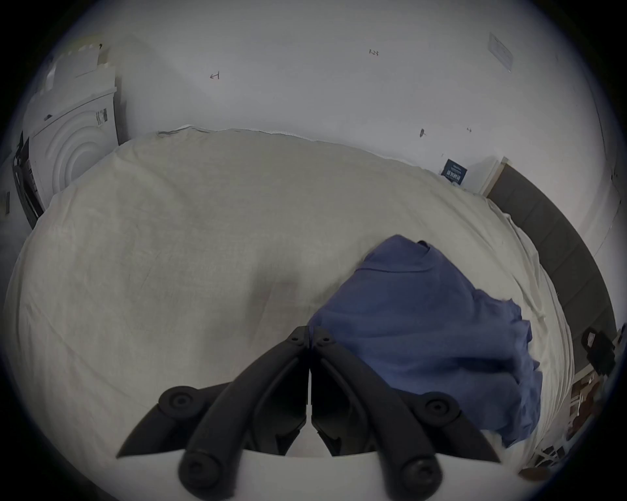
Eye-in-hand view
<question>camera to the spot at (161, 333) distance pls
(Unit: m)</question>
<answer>0.123 meters.</answer>
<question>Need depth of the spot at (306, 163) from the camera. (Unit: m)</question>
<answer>0.422 meters.</answer>
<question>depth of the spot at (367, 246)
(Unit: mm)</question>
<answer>255 millimeters.</answer>
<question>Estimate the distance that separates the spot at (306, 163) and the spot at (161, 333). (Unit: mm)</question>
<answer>437 millimeters.</answer>
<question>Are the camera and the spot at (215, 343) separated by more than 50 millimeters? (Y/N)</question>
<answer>Y.</answer>
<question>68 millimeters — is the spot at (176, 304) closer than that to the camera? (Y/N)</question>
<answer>N.</answer>
